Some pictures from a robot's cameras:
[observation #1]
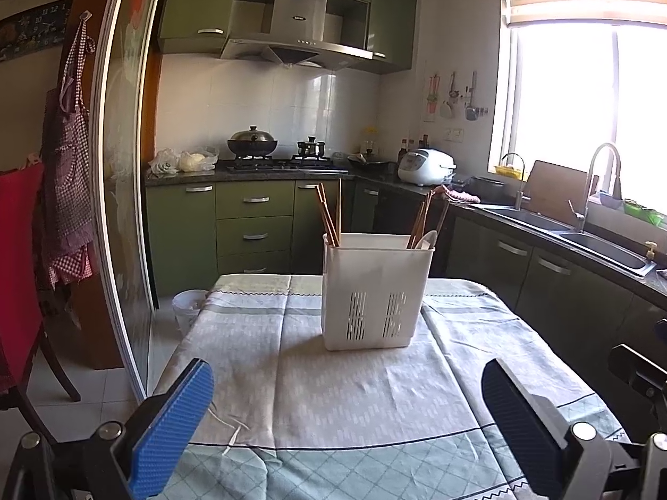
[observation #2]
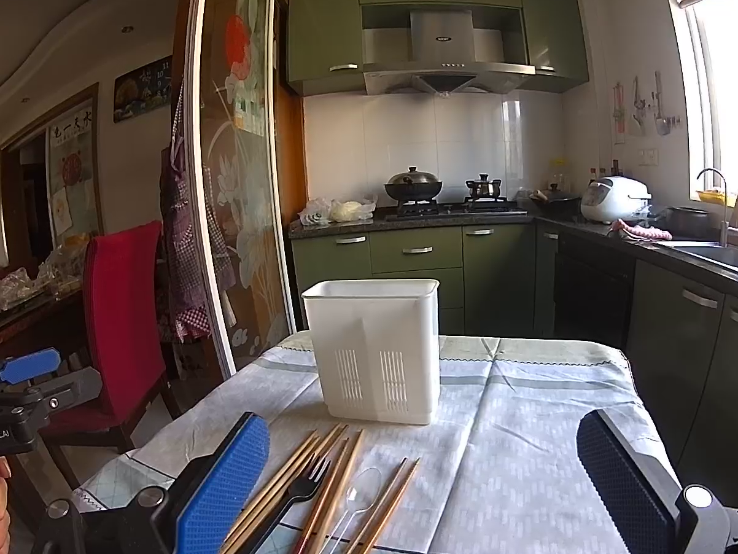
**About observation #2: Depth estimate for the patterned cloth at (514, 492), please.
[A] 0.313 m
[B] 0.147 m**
[A]

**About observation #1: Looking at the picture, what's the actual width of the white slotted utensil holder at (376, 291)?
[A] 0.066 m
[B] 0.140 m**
[B]

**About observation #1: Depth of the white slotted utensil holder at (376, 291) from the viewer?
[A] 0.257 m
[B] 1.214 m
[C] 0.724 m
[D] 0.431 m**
[D]

